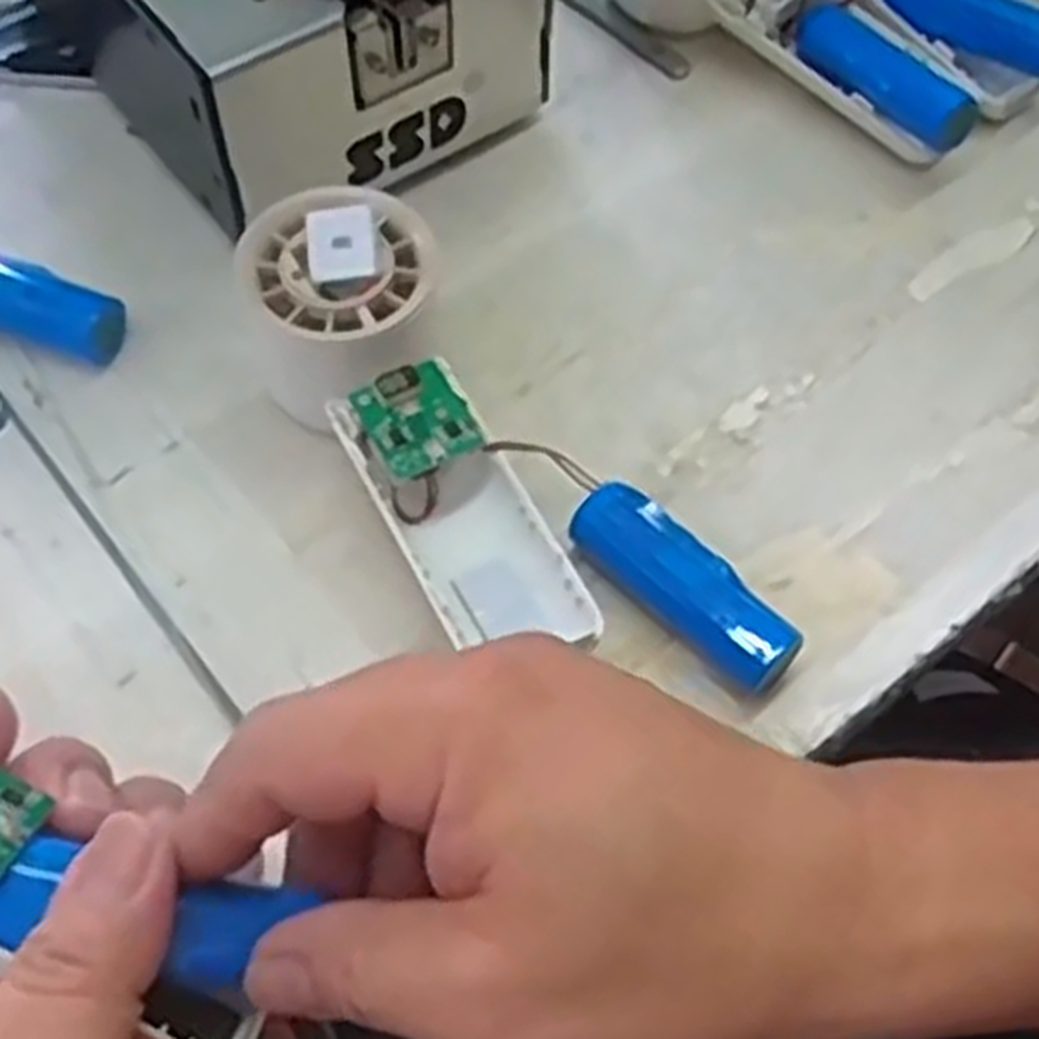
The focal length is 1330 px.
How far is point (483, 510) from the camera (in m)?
0.358
